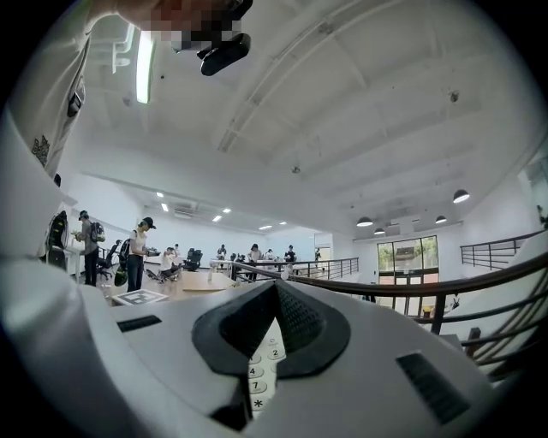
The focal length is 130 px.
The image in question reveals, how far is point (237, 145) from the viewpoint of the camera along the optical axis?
116.57 inches

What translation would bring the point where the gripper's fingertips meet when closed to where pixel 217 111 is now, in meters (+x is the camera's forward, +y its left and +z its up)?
(1.935, 1.152, 2.195)

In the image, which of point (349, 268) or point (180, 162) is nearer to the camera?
point (180, 162)

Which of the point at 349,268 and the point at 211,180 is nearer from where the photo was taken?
the point at 211,180

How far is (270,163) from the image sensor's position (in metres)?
3.624

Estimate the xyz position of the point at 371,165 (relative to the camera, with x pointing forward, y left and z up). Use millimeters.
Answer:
(3306, -2959, 1620)

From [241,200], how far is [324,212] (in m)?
3.668

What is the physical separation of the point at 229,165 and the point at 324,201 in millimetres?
4061

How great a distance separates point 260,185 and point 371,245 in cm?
772.4

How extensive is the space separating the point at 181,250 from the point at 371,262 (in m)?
11.343

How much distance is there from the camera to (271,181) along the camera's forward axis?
373.4 cm

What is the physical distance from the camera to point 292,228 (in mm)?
7900

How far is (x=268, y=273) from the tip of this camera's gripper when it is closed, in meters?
1.707

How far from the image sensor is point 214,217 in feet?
24.222

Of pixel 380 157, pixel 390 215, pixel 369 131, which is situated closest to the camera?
pixel 369 131

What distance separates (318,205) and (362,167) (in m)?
2.159

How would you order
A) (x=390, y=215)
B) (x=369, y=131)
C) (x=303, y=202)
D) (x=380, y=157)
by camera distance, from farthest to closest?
(x=390, y=215), (x=303, y=202), (x=380, y=157), (x=369, y=131)

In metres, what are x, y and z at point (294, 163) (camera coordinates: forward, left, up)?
(3.729, -0.565, 1.641)

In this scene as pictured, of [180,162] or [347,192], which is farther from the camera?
[347,192]

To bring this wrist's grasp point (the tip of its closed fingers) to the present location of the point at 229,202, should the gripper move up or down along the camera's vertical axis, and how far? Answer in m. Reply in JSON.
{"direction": "up", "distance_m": 0.418}

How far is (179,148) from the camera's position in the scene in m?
2.320

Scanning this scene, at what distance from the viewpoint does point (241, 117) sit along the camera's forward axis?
2086 mm

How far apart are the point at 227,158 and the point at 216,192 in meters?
0.967

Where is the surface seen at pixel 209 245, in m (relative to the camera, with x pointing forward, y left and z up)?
(7.224, 4.000, -1.709)

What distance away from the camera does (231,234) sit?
26.567 feet

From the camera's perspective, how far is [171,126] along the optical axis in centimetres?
220.2

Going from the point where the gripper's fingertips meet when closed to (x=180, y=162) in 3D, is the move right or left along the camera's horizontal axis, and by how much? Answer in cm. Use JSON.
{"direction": "left", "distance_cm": 206.4}
